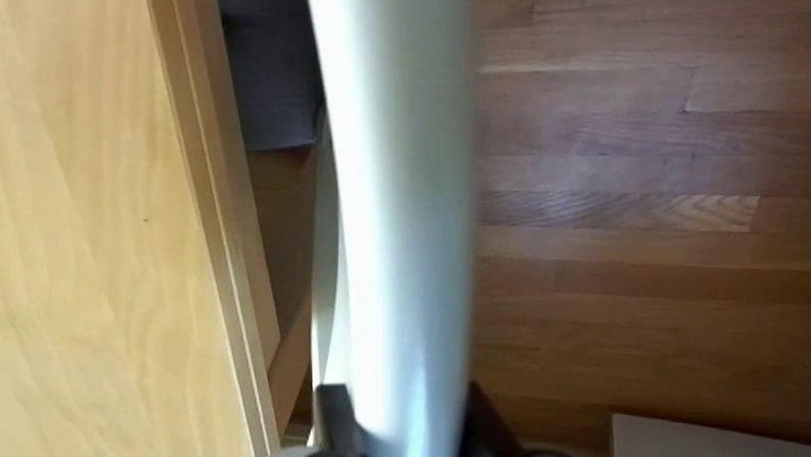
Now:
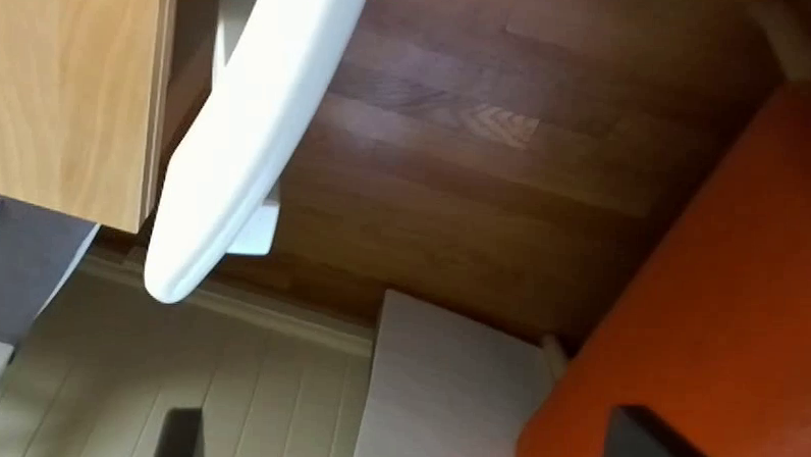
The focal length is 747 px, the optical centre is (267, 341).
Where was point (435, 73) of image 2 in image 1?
[608, 177]
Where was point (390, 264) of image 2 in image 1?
[609, 386]
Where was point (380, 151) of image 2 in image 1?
[564, 270]
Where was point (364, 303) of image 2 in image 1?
[587, 432]
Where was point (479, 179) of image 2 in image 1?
[695, 274]
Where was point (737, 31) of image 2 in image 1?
out of view
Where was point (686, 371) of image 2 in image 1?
out of view
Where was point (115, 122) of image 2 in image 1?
[213, 433]
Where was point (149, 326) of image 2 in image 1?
out of view
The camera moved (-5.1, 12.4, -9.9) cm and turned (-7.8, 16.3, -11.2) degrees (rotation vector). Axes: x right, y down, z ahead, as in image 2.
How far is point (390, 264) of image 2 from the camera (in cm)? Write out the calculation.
Same point in image 1: (609, 386)
Lens distortion: small
Corrected for the turn = (609, 386) rotated by (7.8, -16.3, 11.2) degrees = (372, 325)
Shift in y = 325 - 264 = 61 px
Pixels from centre = 325 - 341 = -16 px
Depth = (focal length * move down - pixels from centre * move ahead) / shift = (747 * 12.4 - (-16) * (-9.9)) / 61 = (9262.8 - 158.4) / 61 = 9104.4 / 61 = 149.3 cm
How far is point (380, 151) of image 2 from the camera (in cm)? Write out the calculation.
Same point in image 1: (564, 270)
Lens distortion: small
Corrected for the turn = (564, 270) rotated by (7.8, -16.3, 11.2) degrees = (358, 211)
Shift in y = 211 - 151 = 60 px
Pixels from centre = 211 - 341 = -130 px
Depth = (focal length * move down - pixels from centre * move ahead) / shift = (747 * 12.4 - (-130) * (-9.9)) / 60 = (9262.8 - 1287) / 60 = 7975.8 / 60 = 132.9 cm
